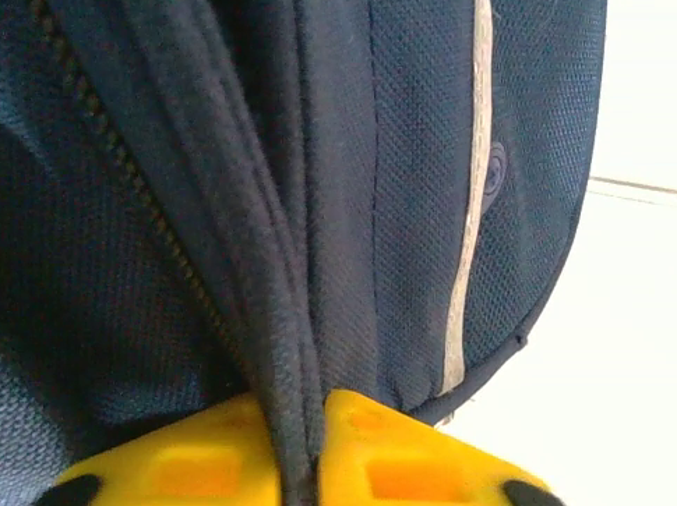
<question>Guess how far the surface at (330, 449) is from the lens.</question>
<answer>~72mm</answer>
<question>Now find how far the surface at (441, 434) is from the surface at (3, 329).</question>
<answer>~62mm</answer>
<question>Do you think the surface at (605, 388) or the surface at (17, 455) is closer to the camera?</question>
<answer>The surface at (17, 455)</answer>
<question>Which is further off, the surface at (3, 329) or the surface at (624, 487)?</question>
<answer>The surface at (624, 487)</answer>
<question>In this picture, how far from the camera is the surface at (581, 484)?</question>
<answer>~651mm</answer>
